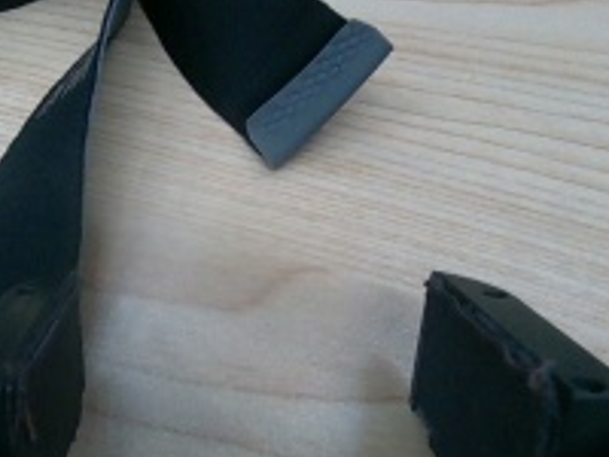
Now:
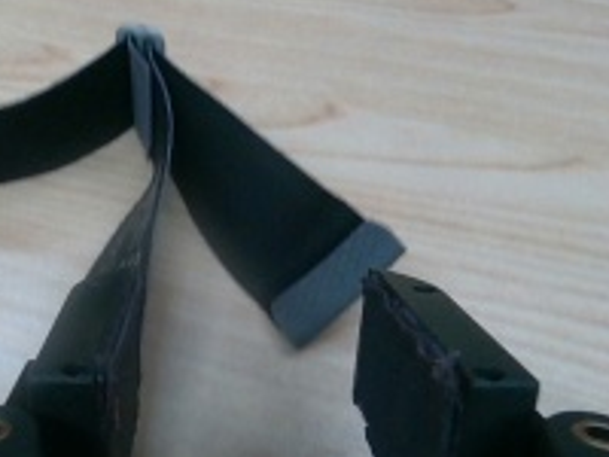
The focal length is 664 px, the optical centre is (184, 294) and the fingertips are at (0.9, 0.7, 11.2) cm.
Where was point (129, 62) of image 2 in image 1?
out of view
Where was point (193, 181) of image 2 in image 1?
out of view
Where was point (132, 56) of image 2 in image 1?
out of view
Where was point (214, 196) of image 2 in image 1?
[184, 12]
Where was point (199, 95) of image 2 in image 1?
out of view
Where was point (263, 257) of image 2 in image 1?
[235, 72]
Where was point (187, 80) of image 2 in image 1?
out of view
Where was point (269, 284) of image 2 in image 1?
[241, 102]
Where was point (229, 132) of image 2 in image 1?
out of view
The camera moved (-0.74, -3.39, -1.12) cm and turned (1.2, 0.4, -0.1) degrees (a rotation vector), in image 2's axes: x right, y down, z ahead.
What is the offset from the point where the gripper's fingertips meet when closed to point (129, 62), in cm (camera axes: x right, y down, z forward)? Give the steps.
Same point in image 1: out of view, so can't triangulate
Depth ≈ 15.4 cm
Right of the camera = (x − centre x) × depth / focal length = (129 − 184) × 15.4 / 664 = -1.3 cm
Down from the camera = (y − centre y) × depth / focal length = (62 − 294) × 15.4 / 664 = -5.4 cm
Offset = (right, down, depth) − fingertips = (-1.3, -5.4, 15.4) − (0.9, 0.7, 11.2) = (-2.2, -6.1, 4.2) cm
Between the fingers? no
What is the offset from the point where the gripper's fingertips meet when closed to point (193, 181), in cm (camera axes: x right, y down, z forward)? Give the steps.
Same point in image 1: out of view, so can't triangulate
Depth ≈ 15.6 cm
Right of the camera = (x − centre x) × depth / focal length = (193 − 184) × 15.6 / 664 = 0.2 cm
Down from the camera = (y − centre y) × depth / focal length = (181 − 294) × 15.6 / 664 = -2.7 cm
Offset = (right, down, depth) − fingertips = (0.2, -2.7, 15.6) − (0.9, 0.7, 11.2) = (-0.7, -3.4, 4.4) cm
Between the fingers? no
